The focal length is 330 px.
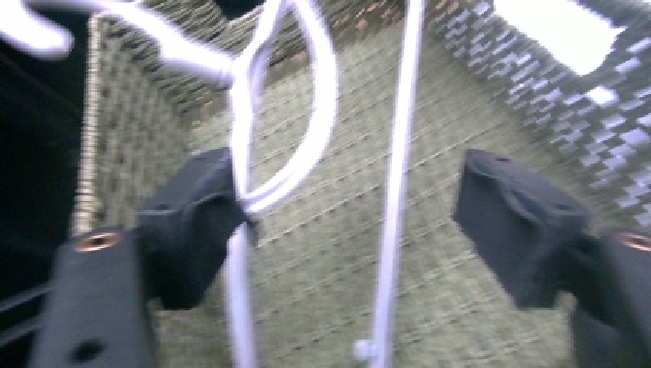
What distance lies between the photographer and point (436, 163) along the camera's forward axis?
0.829 feet

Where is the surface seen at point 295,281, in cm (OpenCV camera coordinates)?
(-2.1, 6.8, 23.4)

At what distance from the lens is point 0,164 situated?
2.786ft

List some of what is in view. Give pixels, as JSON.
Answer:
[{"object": "straight hanger bar", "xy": [399, 154]}]

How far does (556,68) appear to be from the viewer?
18.5cm

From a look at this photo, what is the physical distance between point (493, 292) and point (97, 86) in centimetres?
28.2

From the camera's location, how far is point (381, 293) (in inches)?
8.50

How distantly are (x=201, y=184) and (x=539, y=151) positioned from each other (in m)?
0.236

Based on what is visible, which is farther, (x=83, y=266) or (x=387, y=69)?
(x=387, y=69)

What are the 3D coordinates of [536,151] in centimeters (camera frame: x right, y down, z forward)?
(15.0, -2.4, 23.5)

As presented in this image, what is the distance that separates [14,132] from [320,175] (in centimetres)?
107.1

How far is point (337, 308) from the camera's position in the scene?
0.218 m

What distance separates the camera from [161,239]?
0.074m

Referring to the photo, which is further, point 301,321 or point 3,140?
point 3,140

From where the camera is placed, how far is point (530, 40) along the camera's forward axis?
0.196 meters

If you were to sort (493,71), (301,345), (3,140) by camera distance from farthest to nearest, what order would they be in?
(3,140) → (493,71) → (301,345)

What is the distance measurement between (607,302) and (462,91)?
24.7 cm

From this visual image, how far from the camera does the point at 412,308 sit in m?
0.207
